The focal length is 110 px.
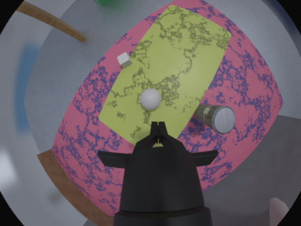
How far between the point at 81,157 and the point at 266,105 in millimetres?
833

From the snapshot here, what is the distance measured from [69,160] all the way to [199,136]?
645 mm

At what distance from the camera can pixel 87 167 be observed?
0.398 meters

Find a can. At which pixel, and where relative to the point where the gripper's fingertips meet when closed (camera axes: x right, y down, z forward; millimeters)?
(216, 117), offset (103, -10, 15)

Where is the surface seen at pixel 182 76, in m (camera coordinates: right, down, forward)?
(0.094, -0.106, 0.284)

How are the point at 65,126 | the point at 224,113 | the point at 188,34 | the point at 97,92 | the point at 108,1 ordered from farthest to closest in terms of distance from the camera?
the point at 108,1, the point at 65,126, the point at 97,92, the point at 188,34, the point at 224,113

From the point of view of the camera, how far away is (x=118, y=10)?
1195mm

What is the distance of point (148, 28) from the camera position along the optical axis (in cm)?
28.5

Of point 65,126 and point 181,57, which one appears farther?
point 65,126

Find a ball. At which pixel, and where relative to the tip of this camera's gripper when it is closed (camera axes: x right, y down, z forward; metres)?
(150,99), offset (-0.009, -0.051, 0.111)

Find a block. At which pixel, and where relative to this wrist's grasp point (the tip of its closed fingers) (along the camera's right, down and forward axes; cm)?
(124, 59), offset (-8.5, -17.3, 13.7)

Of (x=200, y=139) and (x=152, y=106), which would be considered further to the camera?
(x=200, y=139)

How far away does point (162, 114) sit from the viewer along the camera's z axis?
1.005 feet

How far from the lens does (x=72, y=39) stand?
55.90 inches

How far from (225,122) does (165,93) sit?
0.186 m

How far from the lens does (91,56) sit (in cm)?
136.1

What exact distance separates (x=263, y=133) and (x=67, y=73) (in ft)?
8.383

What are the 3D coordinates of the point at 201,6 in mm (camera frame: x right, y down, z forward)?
(208, -429, 231)

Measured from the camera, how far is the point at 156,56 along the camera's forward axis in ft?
0.955

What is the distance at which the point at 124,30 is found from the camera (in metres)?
1.221
